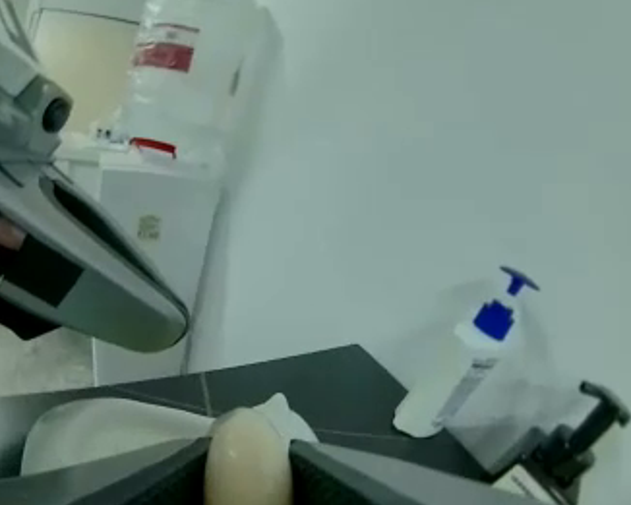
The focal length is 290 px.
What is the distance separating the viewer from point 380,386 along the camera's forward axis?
0.302m

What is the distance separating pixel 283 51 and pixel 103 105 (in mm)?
1565

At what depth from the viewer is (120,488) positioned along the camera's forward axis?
4.5 cm

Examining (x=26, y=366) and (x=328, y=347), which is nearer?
(x=328, y=347)

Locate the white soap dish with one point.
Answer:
(97,438)

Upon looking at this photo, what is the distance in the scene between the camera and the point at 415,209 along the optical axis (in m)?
0.348

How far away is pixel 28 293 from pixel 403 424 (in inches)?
11.54

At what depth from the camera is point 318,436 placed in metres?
0.206

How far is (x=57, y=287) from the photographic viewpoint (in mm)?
73

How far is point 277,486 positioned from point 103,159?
70.0 cm

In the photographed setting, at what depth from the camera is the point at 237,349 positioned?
1.996ft

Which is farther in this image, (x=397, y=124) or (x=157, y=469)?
(x=397, y=124)

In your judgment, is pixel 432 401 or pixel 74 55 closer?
pixel 432 401

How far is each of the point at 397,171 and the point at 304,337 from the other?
0.279 m

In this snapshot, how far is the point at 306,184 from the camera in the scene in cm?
48.3

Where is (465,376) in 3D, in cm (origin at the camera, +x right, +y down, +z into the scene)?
(12.7, 9.6, 22.3)

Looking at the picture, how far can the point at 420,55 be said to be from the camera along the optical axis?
343 mm

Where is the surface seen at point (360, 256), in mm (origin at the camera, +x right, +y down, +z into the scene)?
(60, 5, 397)
